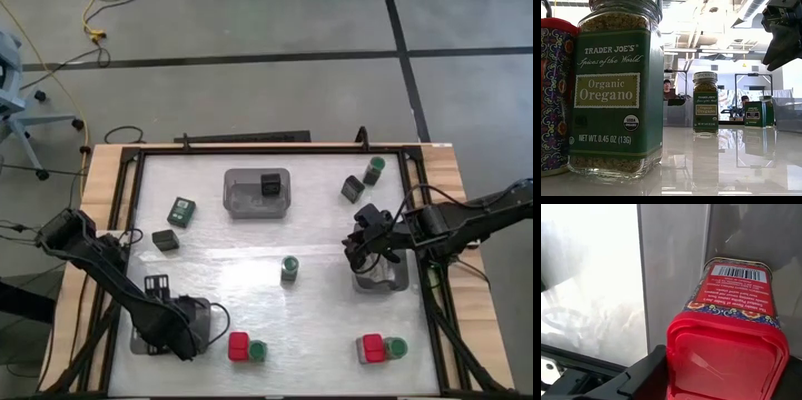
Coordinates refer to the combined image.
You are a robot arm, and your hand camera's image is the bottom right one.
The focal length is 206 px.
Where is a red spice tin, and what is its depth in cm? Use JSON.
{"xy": [728, 369], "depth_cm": 7.9}
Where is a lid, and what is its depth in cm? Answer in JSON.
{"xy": [673, 372], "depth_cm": 8.6}
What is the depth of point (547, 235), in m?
0.179
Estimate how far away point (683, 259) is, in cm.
16.5
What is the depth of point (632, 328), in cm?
22.4
